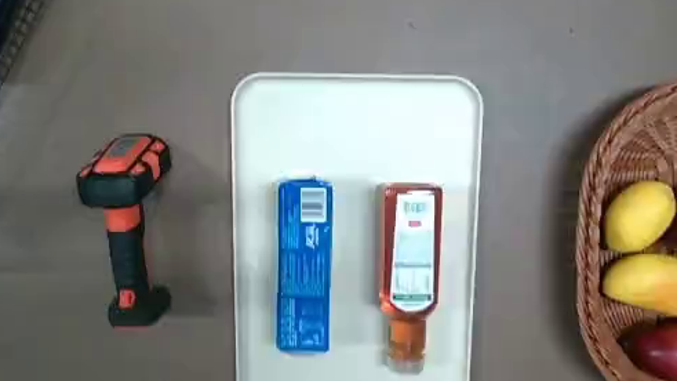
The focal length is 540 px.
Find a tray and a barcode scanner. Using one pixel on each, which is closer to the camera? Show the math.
Tray: pixel (357, 101), depth ≈ 56.3 cm
Barcode scanner: pixel (124, 231), depth ≈ 49.7 cm
Depths: 49.7 < 56.3
Closer: barcode scanner
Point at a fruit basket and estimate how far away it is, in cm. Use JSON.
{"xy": [676, 242], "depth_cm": 56.7}
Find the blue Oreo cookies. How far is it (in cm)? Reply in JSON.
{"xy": [304, 264], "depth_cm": 53.2}
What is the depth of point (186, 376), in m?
0.61
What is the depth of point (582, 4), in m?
0.55
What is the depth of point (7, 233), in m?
0.58
